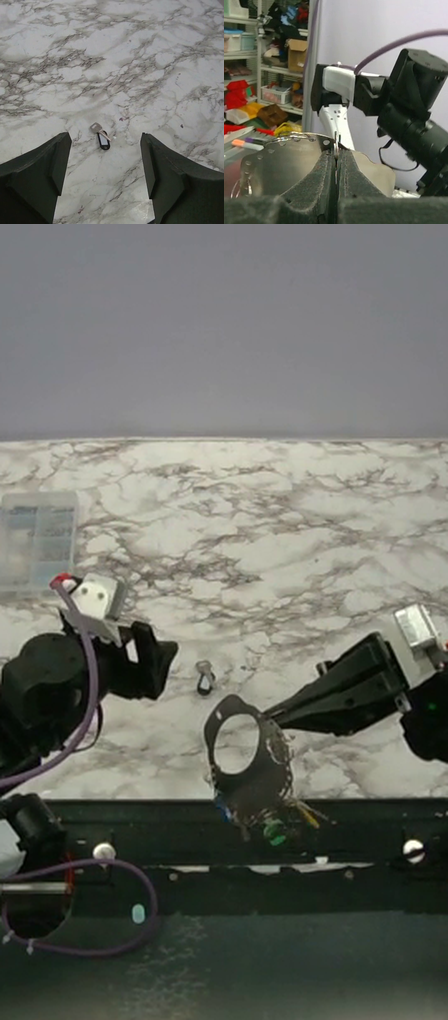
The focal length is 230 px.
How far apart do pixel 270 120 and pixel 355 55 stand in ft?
5.887

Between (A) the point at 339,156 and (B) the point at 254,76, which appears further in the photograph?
(B) the point at 254,76

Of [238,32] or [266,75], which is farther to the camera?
[266,75]

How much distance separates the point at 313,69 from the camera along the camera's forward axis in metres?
0.751

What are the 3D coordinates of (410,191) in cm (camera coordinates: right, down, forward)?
(24.5, 26.2, 74.6)

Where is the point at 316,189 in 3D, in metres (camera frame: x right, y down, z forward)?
(-0.007, 0.027, 0.082)

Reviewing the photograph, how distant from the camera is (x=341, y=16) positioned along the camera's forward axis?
0.698 meters

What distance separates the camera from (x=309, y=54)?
73.7 centimetres

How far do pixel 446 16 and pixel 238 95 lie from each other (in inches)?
84.55

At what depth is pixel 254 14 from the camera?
2570 millimetres

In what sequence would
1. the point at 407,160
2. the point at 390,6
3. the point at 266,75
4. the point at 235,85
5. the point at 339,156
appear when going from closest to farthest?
1. the point at 339,156
2. the point at 390,6
3. the point at 407,160
4. the point at 235,85
5. the point at 266,75

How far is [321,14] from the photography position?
71.7cm

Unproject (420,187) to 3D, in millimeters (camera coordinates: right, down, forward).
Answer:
(101, 90, 269)

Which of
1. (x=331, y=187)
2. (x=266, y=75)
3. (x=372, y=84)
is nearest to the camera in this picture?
(x=331, y=187)

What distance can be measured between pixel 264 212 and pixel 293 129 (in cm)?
234.3

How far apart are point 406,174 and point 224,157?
0.610 m

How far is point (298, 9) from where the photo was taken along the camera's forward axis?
242.6 centimetres

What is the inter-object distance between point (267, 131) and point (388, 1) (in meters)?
1.035

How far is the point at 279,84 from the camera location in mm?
2797

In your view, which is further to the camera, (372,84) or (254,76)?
(254,76)

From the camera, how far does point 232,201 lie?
33 mm

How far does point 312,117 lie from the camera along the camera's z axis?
2.638 feet

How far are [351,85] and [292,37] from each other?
203.6cm
